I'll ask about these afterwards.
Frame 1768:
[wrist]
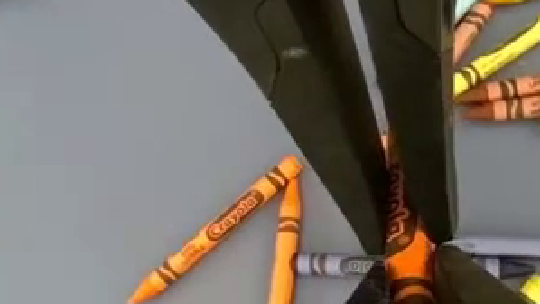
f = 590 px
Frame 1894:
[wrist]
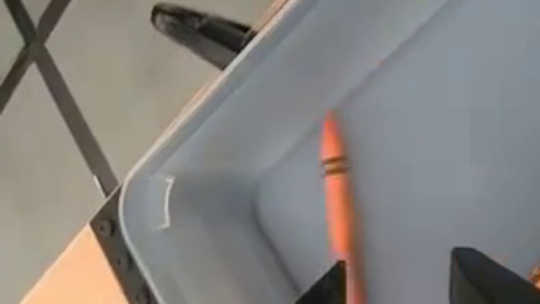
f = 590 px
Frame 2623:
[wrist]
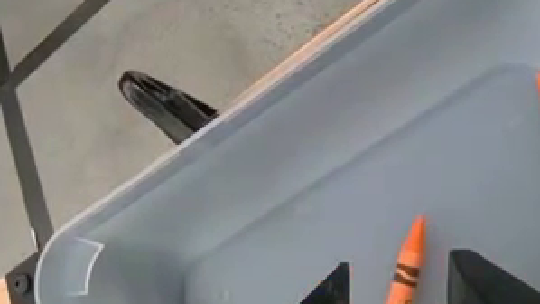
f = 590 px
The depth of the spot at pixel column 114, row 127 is 1.561 m.
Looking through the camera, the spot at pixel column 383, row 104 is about 0.206 m away.
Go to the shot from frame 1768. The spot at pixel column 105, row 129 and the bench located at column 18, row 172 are 0.049 m apart.
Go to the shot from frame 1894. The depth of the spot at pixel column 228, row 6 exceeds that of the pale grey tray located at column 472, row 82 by 1.196 m.
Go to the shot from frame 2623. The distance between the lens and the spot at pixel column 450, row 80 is 0.207 m.
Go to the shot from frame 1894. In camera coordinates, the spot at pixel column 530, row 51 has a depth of 0.193 m.
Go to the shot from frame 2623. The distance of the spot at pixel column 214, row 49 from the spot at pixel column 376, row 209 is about 1.273 m.
